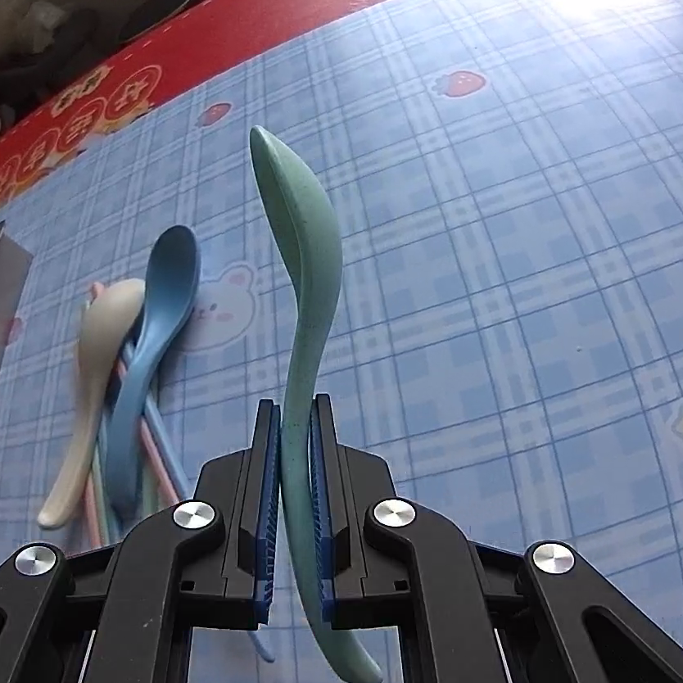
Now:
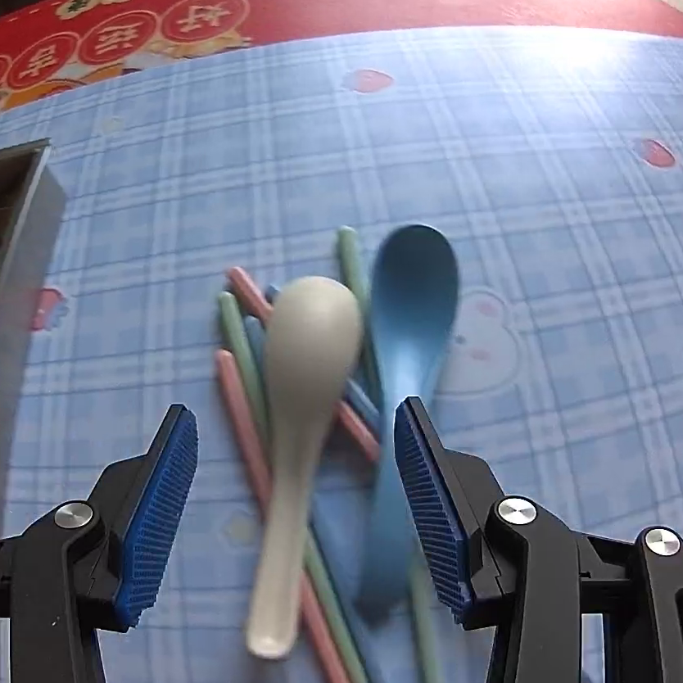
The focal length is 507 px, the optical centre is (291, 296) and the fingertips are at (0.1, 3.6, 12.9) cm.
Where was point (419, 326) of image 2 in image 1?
[170, 300]
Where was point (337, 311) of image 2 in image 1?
[122, 300]
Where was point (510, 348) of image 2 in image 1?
[249, 307]
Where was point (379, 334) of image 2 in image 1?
[146, 310]
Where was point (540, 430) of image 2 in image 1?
[257, 373]
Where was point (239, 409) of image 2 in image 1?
[76, 375]
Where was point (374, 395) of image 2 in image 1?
[134, 352]
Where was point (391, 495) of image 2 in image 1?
[117, 417]
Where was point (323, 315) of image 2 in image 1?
[112, 304]
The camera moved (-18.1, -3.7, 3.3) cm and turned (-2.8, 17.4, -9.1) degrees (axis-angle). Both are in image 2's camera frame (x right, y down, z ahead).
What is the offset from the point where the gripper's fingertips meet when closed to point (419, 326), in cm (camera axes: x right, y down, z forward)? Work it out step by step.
Same point in image 1: (170, 300)
Lens distortion: small
With the camera's turn undone = (170, 300) rotated by (2.8, -17.4, 9.1) degrees = (-8, 239)
Shift in x = -8 − 419 = -427 px
Pixels from centre = -8 − 291 = -299 px
Depth = (focal length × move right − pixels from centre × move ahead) ÷ shift = (507 × (-18.1) − (-299) × 3.3) ÷ (-427) = (-9176.7 − (-986.7)) ÷ (-427) = -8190 ÷ (-427) = 19.2 cm
Right of the camera ≈ 5.0 cm
Down from the camera ≈ 1.1 cm
Offset = (right, down, depth) − fingertips = (5.0, 1.1, 19.2) − (0.1, 3.6, 12.9) = (4.9, -2.5, 6.3) cm
Between the fingers? no
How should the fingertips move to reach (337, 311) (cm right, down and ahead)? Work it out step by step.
Same point in image 1: (122, 300)
Lens distortion: small
With the camera's turn undone = (122, 300) rotated by (2.8, -17.4, 9.1) degrees = (-71, 229)
Shift in x = -71 − 337 = -408 px
Pixels from centre = -71 − 291 = -362 px
Depth = (focal length × move right − pixels from centre × move ahead) ÷ shift = (507 × (-18.1) − (-362) × 3.3) ÷ (-408) = (-9176.7 − (-1194.6)) ÷ (-408) = -7982.1 ÷ (-408) = 19.6 cm
Right of the camera = (x − centre x) × depth ÷ focal length = (337 − 291) × 19.6 ÷ 507 = 1.8 cm
Down from the camera = (y − centre y) × depth ÷ focal length = (311 − 296) × 19.6 ÷ 507 = 0.6 cm
Offset = (right, down, depth) − fingertips = (1.8, 0.6, 19.6) − (0.1, 3.6, 12.9) = (1.7, -3.0, 6.7) cm
Between the fingers? no
